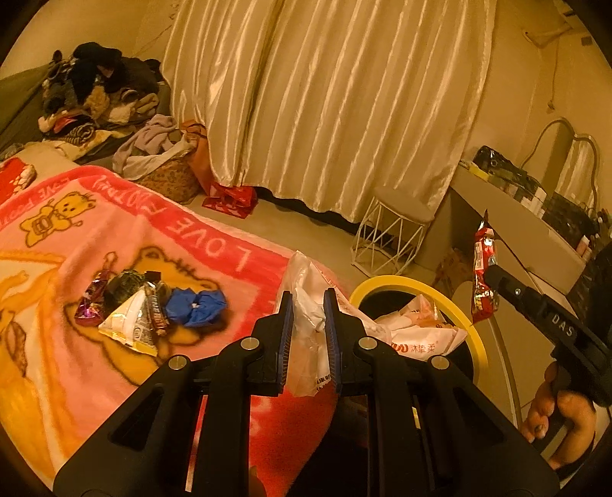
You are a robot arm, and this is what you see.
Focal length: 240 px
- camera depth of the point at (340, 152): 51.0 inches
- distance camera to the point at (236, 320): 10.6 inches
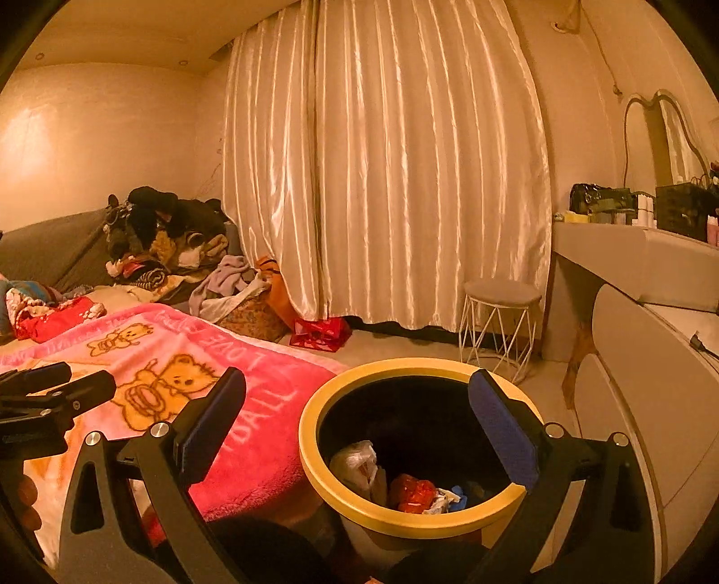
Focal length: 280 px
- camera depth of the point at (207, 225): 69.0 inches
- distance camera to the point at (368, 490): 11.3 inches
